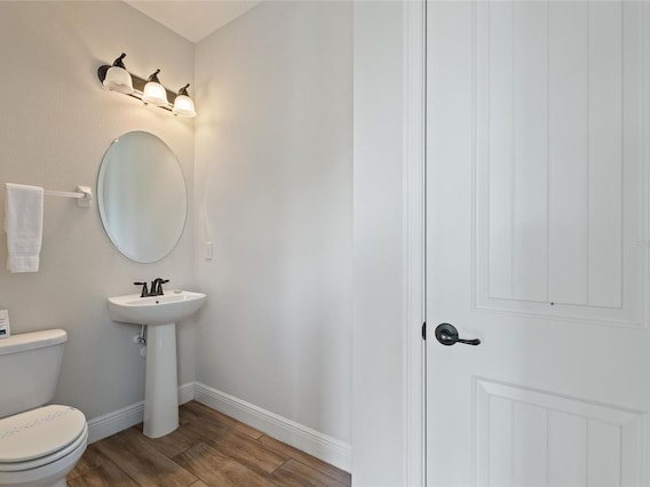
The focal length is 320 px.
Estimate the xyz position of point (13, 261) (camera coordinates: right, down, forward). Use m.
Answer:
(-1.48, 0.09, 1.46)

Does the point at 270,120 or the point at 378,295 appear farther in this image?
the point at 270,120

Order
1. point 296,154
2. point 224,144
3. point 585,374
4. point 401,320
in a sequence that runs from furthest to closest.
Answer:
point 224,144 → point 296,154 → point 401,320 → point 585,374

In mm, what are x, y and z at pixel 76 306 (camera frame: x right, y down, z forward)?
(-1440, 368, 1793)

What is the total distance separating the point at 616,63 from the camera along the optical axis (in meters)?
0.84

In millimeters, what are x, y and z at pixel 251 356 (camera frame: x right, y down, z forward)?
(-486, 738, 2080)

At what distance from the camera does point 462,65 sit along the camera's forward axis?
3.34ft

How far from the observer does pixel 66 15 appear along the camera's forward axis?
5.77 feet

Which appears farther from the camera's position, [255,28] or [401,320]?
[255,28]

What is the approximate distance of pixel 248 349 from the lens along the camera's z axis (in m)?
2.09

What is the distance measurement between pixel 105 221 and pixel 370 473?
1957mm

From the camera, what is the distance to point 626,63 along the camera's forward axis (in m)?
0.83

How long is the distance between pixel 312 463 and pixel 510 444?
113cm

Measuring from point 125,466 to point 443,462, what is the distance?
161 centimetres

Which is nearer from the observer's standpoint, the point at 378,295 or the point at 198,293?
the point at 378,295

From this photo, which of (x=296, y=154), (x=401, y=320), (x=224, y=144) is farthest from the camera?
(x=224, y=144)

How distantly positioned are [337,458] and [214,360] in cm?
108

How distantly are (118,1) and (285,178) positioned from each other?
1.57m

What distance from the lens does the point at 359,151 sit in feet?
3.90

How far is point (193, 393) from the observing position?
2383mm

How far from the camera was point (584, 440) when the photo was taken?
884 millimetres

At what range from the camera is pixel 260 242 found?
2030 mm

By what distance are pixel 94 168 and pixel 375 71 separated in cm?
175
